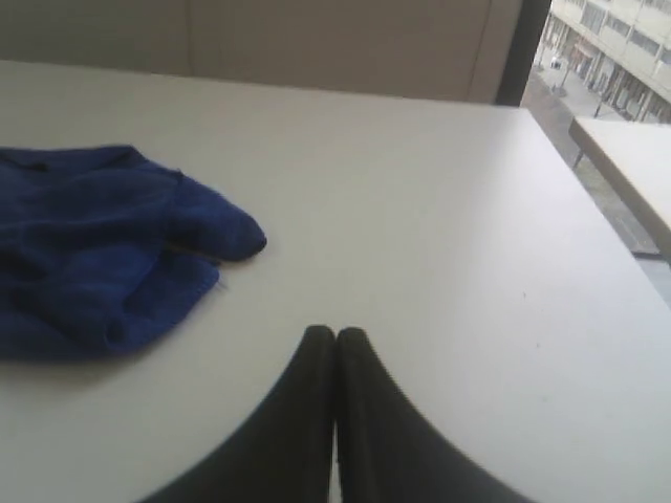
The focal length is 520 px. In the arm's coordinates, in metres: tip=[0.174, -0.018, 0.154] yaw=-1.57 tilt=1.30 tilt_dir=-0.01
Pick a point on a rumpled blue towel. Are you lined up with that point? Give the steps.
Rumpled blue towel: at (99, 246)
Where the gripper would land, going straight down: below the picture
Error right in the picture ~ -0.160 m
Error up in the picture ~ 0.220 m
Picture right, in the arm's axes = (cos(yaw), sin(yaw)) = (cos(-1.57), sin(-1.57)) = (0.001, -1.000)
Picture up, in the arm's axes = (-sin(yaw), cos(yaw)) = (1.000, 0.001)
Move = error right * picture right + error up * picture up = -0.160 * (0.001, -1.000) + 0.220 * (1.000, 0.001) = (0.220, 0.160) m
Goal = tip + move = (0.174, -0.018) + (0.220, 0.160) = (0.394, 0.142) m
Length of the move = sqrt(0.220**2 + 0.160**2) = 0.272 m
Lined up (within 0.02 m)? 0.272 >= 0.02, so no
